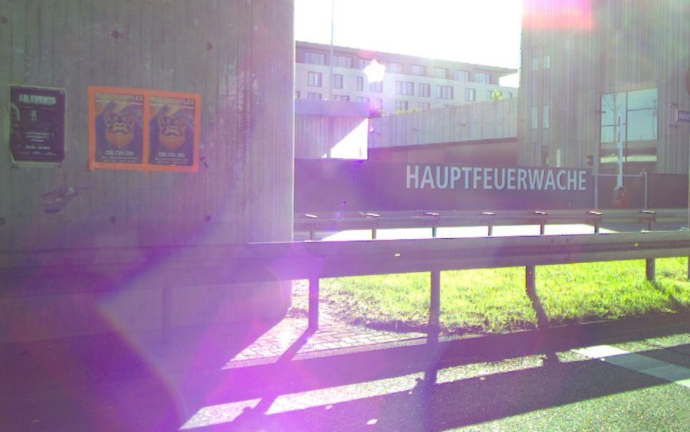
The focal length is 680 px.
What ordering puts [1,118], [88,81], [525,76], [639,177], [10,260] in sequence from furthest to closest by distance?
[525,76], [639,177], [88,81], [1,118], [10,260]

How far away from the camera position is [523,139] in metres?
58.0

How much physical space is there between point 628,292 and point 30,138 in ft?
19.9

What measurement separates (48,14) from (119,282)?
2169 mm

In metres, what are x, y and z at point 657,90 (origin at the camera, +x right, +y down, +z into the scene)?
(21.72, -8.40, 46.88)

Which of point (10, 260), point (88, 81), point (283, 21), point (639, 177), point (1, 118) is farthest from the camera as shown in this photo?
point (639, 177)

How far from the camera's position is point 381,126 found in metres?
77.7

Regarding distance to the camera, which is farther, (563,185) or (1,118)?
(563,185)

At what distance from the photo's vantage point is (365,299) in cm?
683

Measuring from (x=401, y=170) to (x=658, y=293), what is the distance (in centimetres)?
2450

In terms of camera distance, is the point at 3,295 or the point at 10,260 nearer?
the point at 10,260

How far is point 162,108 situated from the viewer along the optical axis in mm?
5879

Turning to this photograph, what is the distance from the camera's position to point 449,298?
6686mm

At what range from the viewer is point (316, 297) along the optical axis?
7433mm

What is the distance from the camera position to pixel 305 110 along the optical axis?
29252 mm

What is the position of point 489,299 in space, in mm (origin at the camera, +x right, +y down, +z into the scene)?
(1445, 798, 6848)

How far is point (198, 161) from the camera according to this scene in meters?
6.10

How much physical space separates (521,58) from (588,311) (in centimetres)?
5462

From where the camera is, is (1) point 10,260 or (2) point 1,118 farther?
(2) point 1,118

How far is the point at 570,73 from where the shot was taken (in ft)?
175

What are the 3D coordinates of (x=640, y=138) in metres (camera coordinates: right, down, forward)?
(23.68, -6.00, 54.16)

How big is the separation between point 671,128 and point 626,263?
136 feet

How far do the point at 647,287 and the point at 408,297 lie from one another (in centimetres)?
277
